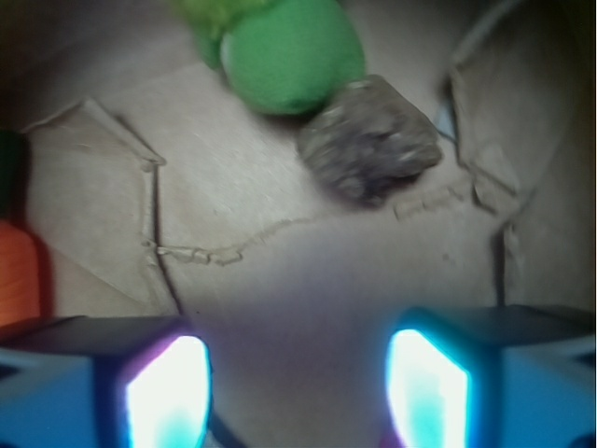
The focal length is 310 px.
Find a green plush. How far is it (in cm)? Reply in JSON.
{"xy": [286, 53], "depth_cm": 7.4}
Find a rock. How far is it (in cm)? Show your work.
Pixel: (369, 140)
Edge pixels: (328, 105), (402, 178)
Apparent span = √((402 − 328)² + (178 − 105)²) = 104 px
Physical span ≈ 2.7 cm
Depth = focal length × physical span / apparent span = 310 × 2.7 / 104 = 8.0 cm
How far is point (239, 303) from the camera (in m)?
0.104
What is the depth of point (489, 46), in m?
0.089
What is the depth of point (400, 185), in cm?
9.7
